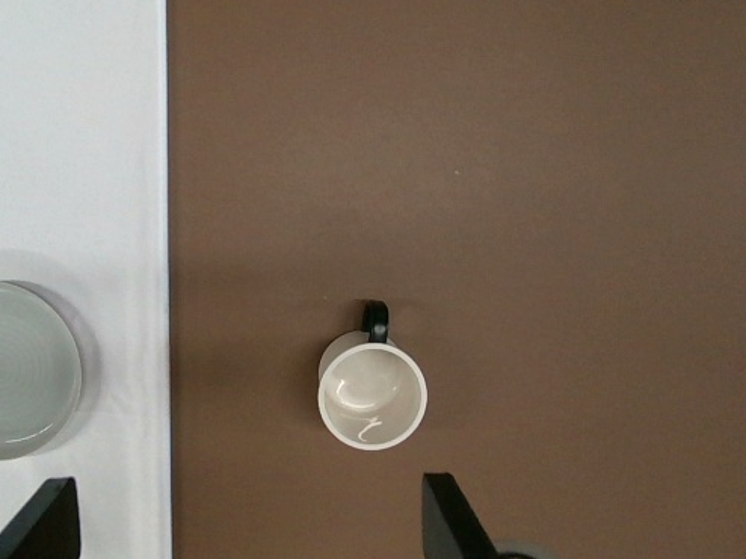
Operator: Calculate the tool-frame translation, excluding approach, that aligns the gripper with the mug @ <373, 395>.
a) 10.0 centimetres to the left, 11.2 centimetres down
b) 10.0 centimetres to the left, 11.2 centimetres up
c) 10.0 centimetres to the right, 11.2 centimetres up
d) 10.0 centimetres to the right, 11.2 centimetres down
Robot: d)
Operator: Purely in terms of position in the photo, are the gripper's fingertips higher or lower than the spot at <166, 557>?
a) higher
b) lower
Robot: a)
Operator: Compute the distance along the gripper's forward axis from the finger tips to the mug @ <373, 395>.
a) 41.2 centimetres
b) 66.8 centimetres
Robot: a)
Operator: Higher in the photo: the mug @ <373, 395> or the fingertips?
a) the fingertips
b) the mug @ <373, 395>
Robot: b)
